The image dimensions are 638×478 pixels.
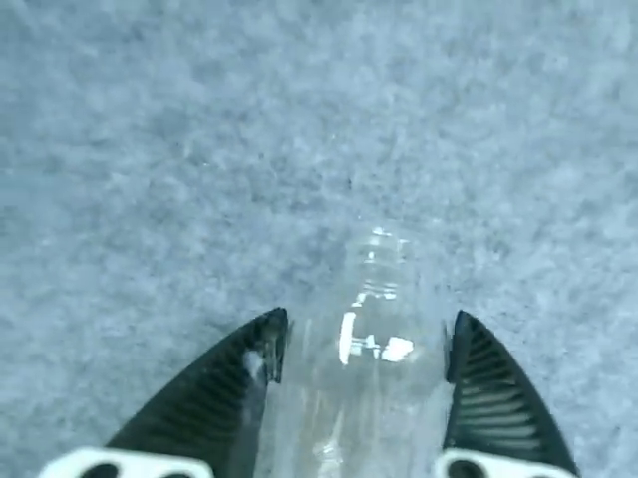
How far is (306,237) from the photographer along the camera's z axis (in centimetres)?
12.8

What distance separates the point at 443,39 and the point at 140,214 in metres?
0.093

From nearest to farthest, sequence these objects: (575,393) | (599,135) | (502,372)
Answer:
(502,372)
(599,135)
(575,393)

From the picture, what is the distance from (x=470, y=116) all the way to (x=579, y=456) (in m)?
0.122

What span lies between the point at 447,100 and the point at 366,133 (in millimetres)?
23

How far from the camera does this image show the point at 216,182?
0.122 metres

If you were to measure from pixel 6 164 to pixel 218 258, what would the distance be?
0.060 meters

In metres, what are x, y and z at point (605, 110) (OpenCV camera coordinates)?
(0.074, -0.035, 0.121)

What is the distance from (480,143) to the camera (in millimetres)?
122

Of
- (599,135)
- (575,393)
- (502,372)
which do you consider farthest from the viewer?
(575,393)

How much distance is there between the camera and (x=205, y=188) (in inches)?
4.82

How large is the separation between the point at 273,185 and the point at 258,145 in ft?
0.037

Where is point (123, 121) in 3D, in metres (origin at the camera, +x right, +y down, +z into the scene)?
(-0.054, -0.031, 0.117)

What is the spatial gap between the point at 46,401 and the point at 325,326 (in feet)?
0.300

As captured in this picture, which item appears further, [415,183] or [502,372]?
[415,183]

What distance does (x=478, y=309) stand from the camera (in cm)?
13.6

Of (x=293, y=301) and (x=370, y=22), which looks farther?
(x=293, y=301)

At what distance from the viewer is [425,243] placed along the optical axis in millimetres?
130

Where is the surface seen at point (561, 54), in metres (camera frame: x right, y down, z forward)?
(0.060, -0.048, 0.117)

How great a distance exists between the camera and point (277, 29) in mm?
112

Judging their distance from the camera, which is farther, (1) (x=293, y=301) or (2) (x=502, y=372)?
(1) (x=293, y=301)

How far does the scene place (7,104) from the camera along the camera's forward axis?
0.114 m

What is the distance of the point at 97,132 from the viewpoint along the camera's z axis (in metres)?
0.117
